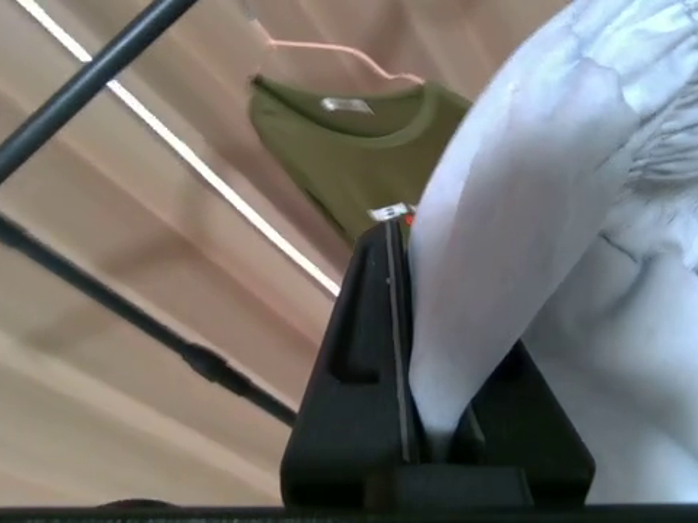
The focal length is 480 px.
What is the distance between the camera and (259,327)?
86.3cm

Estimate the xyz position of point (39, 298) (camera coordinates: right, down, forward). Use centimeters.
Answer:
(-45.1, 5.4, 70.5)

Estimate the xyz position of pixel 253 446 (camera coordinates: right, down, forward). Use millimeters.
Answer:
(-207, 402, 1030)

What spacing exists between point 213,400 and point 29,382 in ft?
0.98

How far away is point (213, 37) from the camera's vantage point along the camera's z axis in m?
0.61

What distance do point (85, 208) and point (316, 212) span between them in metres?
0.33

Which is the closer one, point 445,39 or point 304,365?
point 445,39

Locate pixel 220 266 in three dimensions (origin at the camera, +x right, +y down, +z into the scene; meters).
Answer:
(-0.210, 0.008, 0.779)

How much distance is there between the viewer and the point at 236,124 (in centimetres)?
67.1

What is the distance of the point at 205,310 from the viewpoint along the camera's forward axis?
0.82 metres

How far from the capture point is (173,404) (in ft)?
2.95

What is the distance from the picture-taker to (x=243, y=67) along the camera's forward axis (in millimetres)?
638

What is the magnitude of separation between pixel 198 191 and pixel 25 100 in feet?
0.74

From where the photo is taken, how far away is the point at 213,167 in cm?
68.9

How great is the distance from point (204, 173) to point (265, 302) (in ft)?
0.86

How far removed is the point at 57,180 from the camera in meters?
0.64

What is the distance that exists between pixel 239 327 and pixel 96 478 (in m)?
0.43

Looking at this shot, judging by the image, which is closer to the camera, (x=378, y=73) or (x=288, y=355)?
(x=378, y=73)

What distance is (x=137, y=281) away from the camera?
75.0 centimetres

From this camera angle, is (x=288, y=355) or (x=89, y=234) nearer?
(x=89, y=234)

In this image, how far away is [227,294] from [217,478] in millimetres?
498
